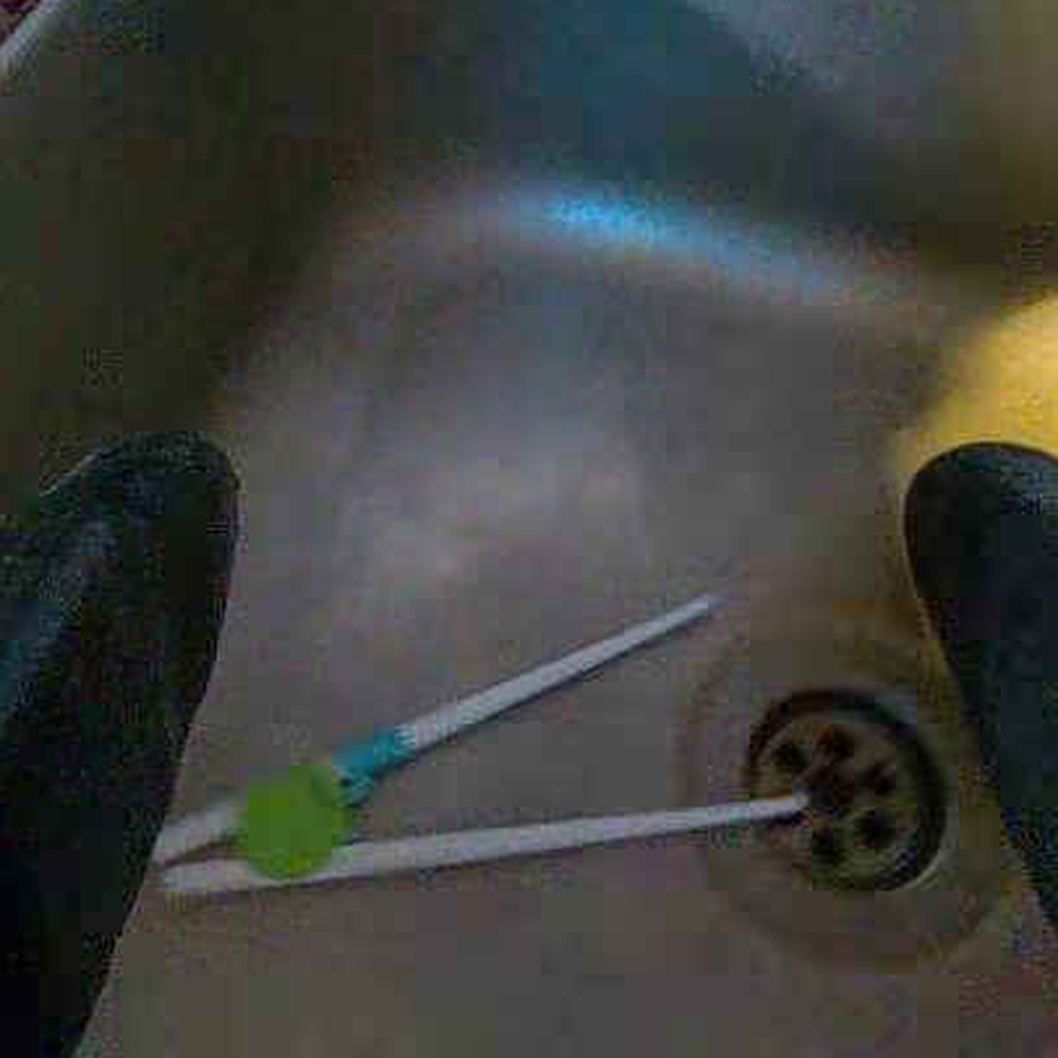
Measured across, the drain at pixel (832, 745) comes to 48mm.
